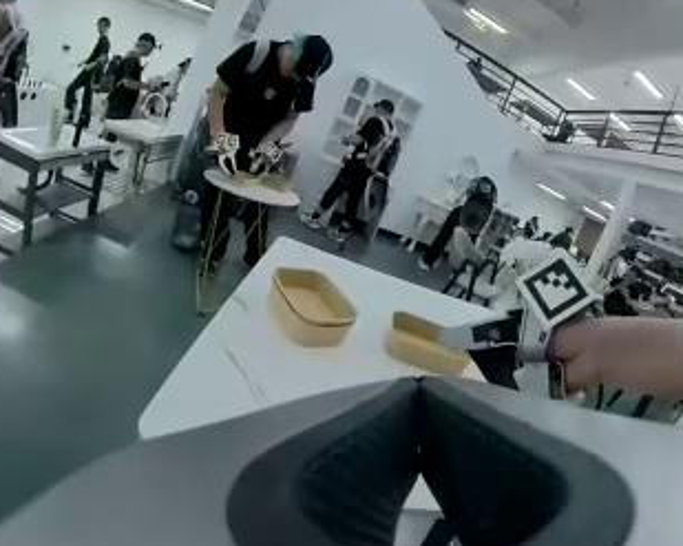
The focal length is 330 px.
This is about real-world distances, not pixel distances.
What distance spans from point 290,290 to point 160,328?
1189 mm

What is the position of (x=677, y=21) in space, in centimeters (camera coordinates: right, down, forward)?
(490.2, -369.6, 248.5)

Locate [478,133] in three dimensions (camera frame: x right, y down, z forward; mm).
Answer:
(1919, -1986, 4205)

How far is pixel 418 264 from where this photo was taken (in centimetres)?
404.4

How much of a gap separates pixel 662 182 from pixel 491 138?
2554mm

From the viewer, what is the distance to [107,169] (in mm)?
3077

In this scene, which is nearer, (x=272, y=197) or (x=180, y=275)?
(x=272, y=197)

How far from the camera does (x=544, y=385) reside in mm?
310

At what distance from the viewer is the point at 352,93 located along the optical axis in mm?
3705

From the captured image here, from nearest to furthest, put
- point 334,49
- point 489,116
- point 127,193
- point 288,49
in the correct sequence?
1. point 288,49
2. point 127,193
3. point 334,49
4. point 489,116

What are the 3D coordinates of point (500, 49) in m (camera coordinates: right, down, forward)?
(3.303, -4.840, 5.649)

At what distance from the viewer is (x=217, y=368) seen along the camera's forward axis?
0.430 metres

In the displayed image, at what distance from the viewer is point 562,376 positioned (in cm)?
30.2

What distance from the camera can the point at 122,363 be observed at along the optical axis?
1.290m

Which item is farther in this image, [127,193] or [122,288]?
[127,193]

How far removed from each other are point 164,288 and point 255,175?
2.600 feet

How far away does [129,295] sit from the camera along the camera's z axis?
1.659 metres

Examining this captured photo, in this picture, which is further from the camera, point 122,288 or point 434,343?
point 122,288

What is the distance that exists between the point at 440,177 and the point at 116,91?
4.064 m

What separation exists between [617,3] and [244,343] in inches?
266.23

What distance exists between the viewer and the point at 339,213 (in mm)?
3892

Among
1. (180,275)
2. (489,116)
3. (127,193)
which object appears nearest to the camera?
(180,275)

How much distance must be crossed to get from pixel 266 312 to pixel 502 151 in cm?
492.3
